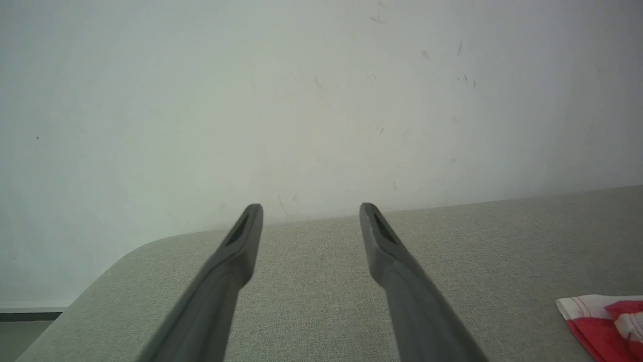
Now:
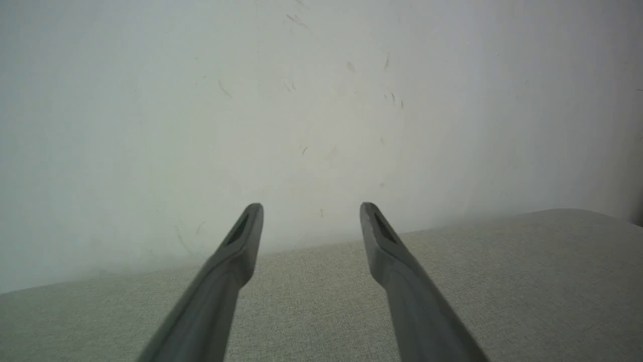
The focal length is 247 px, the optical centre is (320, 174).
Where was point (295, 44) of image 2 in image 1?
[376, 40]
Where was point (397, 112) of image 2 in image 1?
[468, 93]
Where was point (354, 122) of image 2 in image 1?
[428, 104]
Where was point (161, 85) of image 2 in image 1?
[273, 83]
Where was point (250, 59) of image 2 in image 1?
[340, 57]
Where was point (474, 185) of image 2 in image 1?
[549, 161]
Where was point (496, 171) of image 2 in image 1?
[574, 147]
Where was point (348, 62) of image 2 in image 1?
[423, 51]
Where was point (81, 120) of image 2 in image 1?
[217, 113]
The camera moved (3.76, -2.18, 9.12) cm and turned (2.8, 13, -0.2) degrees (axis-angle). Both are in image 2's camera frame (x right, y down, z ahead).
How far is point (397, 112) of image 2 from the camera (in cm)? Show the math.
In image 1: (468, 93)
Lens distortion: small
Without the rotation = (468, 93) rotated by (-2.8, -13, 0.2) degrees = (399, 114)
Shift in x = 399 - 397 = 2 px, too small to triangulate
Depth ≈ 43.7 cm
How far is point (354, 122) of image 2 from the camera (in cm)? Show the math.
In image 1: (428, 104)
Lens distortion: small
Without the rotation = (428, 104) rotated by (-2.8, -13, 0.2) degrees = (366, 121)
Shift in x = 366 - 354 = 12 px
Pixels from centre = 366 - 320 = 46 px
Depth = (focal length × move right - pixels from centre × move ahead) / shift = (247 × 3.76 - 46 × 9.12) / 12 = (928.72 - 419.52) / 12 = 509.2 / 12 = 42.4 cm
